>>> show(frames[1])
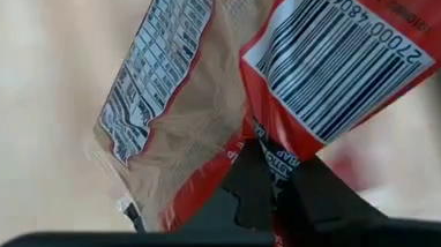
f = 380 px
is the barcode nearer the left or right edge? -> right
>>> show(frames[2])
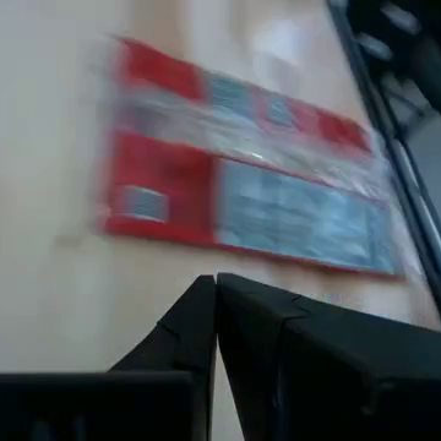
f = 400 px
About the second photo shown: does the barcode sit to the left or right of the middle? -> left
